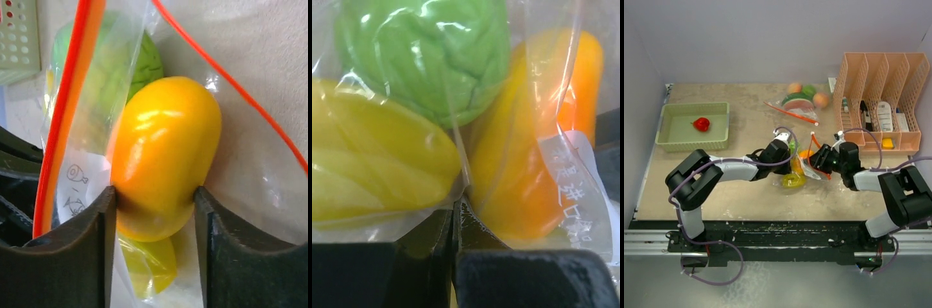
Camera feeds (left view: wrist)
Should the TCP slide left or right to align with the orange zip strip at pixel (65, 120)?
That's left.
